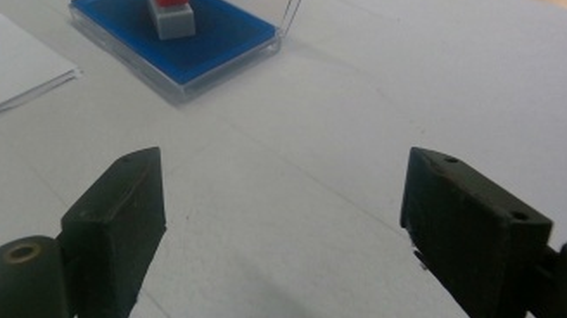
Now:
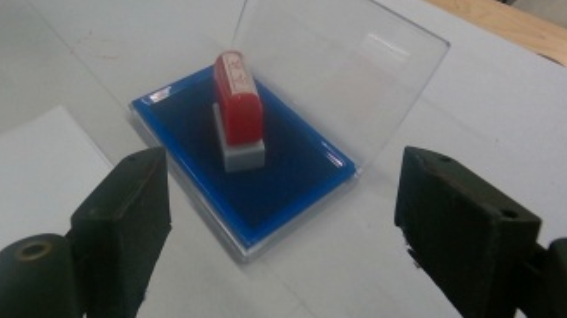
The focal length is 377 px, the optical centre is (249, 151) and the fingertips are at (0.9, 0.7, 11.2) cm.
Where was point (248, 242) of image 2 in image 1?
[183, 80]
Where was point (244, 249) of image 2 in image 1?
[179, 85]
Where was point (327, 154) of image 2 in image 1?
[249, 23]
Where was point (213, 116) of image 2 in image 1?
out of view
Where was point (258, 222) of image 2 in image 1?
[192, 67]
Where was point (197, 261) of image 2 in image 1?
[137, 107]
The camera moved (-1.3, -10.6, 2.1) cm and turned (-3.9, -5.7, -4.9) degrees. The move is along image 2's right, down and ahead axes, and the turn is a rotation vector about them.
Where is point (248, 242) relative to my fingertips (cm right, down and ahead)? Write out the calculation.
Match in image 1: (183, 80)
Lens distortion: small
With the camera's turn undone = (183, 80) rotated by (3.9, 5.7, 4.9) degrees = (228, 50)
Shift in y = 50 − 242 = -192 px
Pixels from centre = 50 − 151 = -101 px
Depth = (focal length × move down − pixels from centre × move ahead) ÷ shift = (377 × (-10.6) − (-101) × 2.1) ÷ (-192) = (-3996.2 − (-212.1)) ÷ (-192) = -3784.1 ÷ (-192) = 19.7 cm
Right of the camera = (x − centre x) × depth ÷ focal length = (248 − 249) × 19.7 ÷ 377 = -0.1 cm
Down from the camera = (y − centre y) × depth ÷ focal length = (242 − 151) × 19.7 ÷ 377 = 4.8 cm
Offset = (right, down, depth) − fingertips = (-0.1, 4.8, 19.7) − (0.9, 0.7, 11.2) = (-1.0, 4.1, 8.5) cm
Would closing now pinch that exact spot? no
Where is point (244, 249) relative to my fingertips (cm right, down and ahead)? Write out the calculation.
Match in image 1: (179, 85)
Lens distortion: small
With the camera's turn undone = (179, 85) rotated by (3.9, 5.7, 4.9) degrees = (223, 55)
Shift in y = 55 − 249 = -194 px
Pixels from centre = 55 − 151 = -96 px
Depth = (focal length × move down − pixels from centre × move ahead) ÷ shift = (377 × (-10.6) − (-96) × 2.1) ÷ (-194) = (-3996.2 − (-201.6)) ÷ (-194) = -3794.6 ÷ (-194) = 19.6 cm
Right of the camera = (x − centre x) × depth ÷ focal length = (244 − 249) × 19.6 ÷ 377 = -0.3 cm
Down from the camera = (y − centre y) × depth ÷ focal length = (249 − 151) × 19.6 ÷ 377 = 5.1 cm
Offset = (right, down, depth) − fingertips = (-0.3, 5.1, 19.6) − (0.9, 0.7, 11.2) = (-1.2, 4.4, 8.4) cm
Would closing now pinch that exact spot? no
